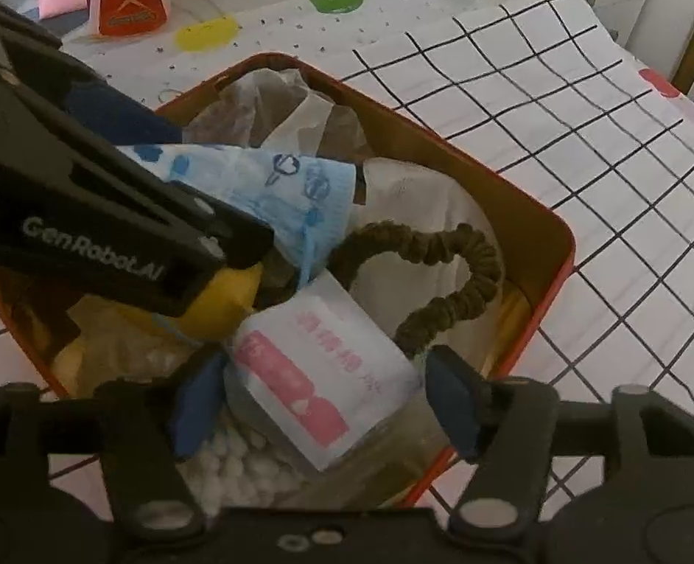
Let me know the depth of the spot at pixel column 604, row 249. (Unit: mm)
298 millimeters
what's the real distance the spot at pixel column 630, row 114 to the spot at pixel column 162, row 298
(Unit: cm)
39.6 centimeters
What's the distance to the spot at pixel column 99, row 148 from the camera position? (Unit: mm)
107 millimeters
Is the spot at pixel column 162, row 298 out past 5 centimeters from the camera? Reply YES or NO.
YES
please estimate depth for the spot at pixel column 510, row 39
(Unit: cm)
39.7 centimeters
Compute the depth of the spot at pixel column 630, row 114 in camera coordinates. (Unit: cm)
37.8 centimeters
